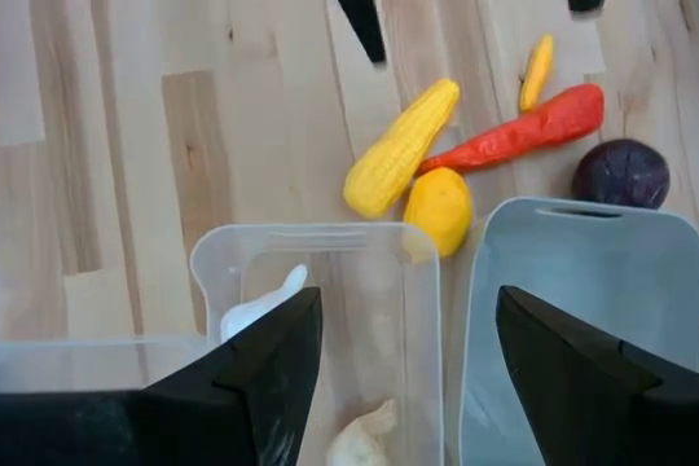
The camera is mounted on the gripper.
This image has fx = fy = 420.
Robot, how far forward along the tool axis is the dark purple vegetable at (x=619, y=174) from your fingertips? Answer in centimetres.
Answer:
Roughly 18.6 centimetres.
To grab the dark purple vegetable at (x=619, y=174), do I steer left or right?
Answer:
I'd say right.
